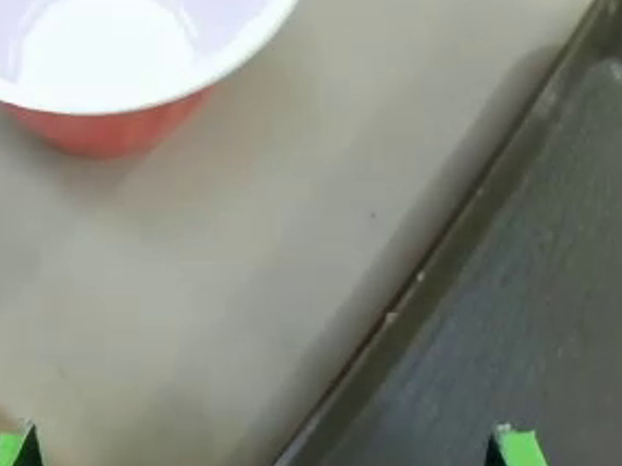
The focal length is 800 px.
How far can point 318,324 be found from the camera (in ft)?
0.853

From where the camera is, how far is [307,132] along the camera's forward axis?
269mm

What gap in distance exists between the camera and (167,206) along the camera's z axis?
0.255 meters

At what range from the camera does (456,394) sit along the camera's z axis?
10.36 inches

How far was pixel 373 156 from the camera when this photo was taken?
0.894 feet

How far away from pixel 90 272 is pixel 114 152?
0.039m

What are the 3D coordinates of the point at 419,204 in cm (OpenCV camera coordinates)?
(3.8, -1.0, 27.4)

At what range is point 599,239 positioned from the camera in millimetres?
284

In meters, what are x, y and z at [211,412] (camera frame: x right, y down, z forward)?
(-0.031, 0.058, 0.249)

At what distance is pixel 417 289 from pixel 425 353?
0.078 ft

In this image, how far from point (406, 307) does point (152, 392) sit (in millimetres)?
86

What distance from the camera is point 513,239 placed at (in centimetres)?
27.7

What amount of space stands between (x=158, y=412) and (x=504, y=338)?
12.0cm

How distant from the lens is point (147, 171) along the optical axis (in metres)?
0.255

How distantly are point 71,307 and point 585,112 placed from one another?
0.657 ft

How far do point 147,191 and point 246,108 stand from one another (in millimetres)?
44

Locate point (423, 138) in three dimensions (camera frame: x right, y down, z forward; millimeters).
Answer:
(40, -33, 277)

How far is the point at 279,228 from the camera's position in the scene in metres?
0.262
